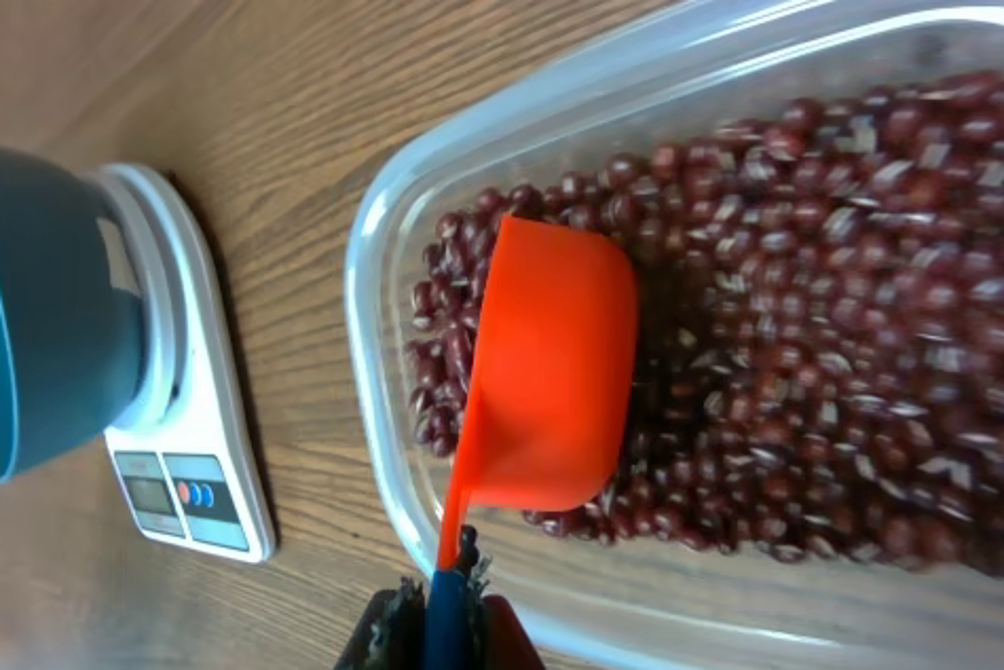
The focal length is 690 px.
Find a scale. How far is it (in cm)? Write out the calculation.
Position in the image: (178, 444)
Opposite edges: (117, 163), (204, 551)
Span in the image = sqrt((204 - 117)^2 + (551 - 163)^2) = 398 px
Actual span: about 21.6 cm
Distance = focal length * actual span / span in the image = 690 * 21.6 / 398 = 37.4 cm
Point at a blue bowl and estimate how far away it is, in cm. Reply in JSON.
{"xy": [28, 315], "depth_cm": 27.6}
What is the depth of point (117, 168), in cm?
35.5
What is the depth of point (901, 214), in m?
0.12
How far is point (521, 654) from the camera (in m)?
0.07
